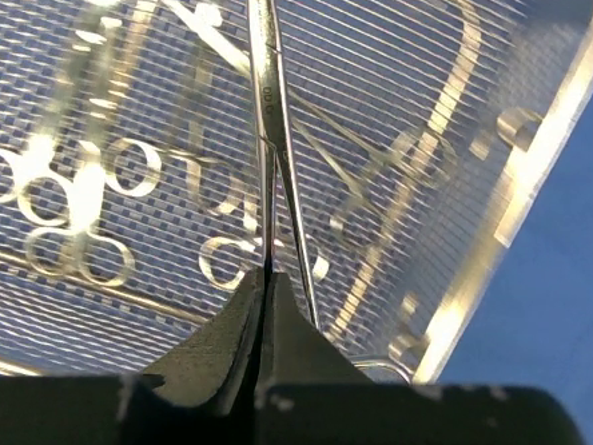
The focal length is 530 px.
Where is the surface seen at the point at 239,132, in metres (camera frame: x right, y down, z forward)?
(-0.028, -0.045, 0.262)

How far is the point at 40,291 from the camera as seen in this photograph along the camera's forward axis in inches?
10.79

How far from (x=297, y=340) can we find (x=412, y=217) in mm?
204

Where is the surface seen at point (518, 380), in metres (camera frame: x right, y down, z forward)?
(0.139, 0.098, 0.328)

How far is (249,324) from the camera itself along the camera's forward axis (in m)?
0.10

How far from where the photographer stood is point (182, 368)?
3.13 inches

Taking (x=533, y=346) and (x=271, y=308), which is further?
(x=533, y=346)

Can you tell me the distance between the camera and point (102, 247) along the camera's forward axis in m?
0.27

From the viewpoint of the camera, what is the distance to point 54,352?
286 mm

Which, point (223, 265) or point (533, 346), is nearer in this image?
point (223, 265)

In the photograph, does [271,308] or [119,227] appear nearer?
[271,308]

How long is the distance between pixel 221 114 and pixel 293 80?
39mm

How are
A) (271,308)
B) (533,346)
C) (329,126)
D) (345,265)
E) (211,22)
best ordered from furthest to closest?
(533,346) > (345,265) > (329,126) > (211,22) > (271,308)

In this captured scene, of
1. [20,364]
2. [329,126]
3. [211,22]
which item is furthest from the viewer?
[329,126]

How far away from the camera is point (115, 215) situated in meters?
0.27

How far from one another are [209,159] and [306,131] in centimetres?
5.1

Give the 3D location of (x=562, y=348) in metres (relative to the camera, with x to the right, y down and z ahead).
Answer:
(0.165, 0.078, 0.326)

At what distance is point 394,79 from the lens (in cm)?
26.3

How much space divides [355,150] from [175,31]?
10.5 cm

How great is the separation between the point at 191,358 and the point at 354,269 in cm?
21.3

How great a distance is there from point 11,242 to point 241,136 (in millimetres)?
130

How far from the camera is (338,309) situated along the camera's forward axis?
29.7 cm

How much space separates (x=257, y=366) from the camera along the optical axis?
8.2 centimetres
